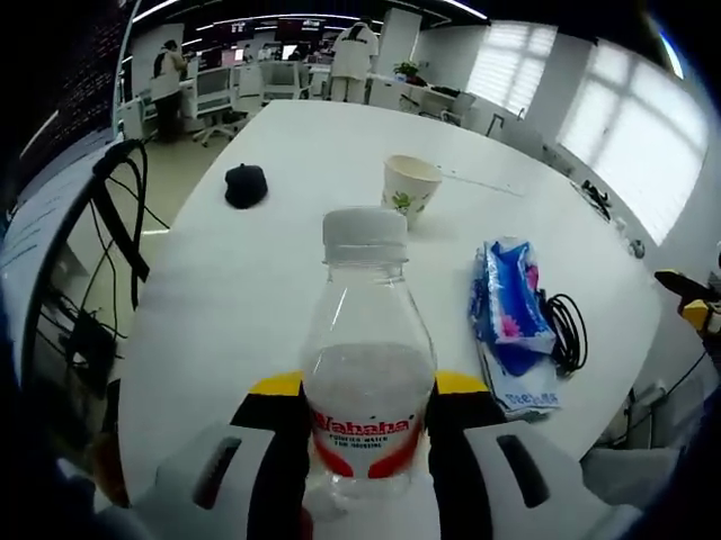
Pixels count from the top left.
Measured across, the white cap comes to 0.7 in.
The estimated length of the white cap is 1.1 in.
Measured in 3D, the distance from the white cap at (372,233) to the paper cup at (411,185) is 8.2 in.
